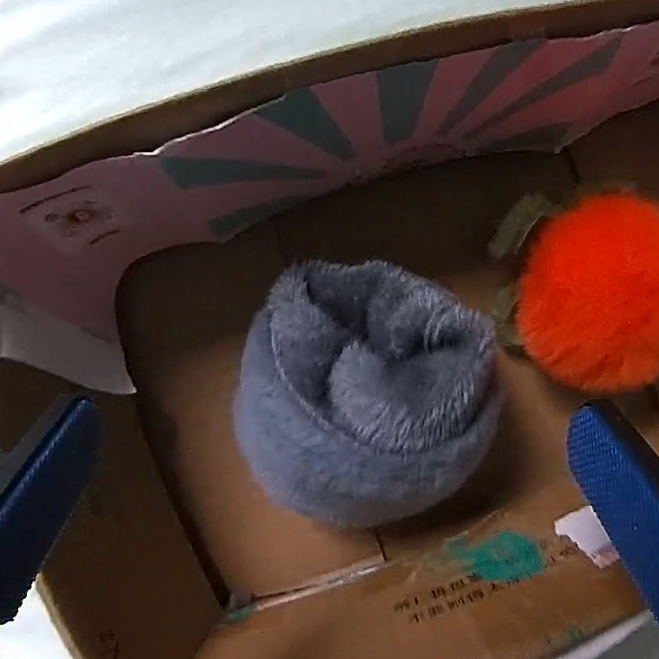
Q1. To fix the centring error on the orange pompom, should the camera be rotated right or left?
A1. Right.

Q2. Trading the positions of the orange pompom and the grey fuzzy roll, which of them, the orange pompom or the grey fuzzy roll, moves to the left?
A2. The orange pompom.

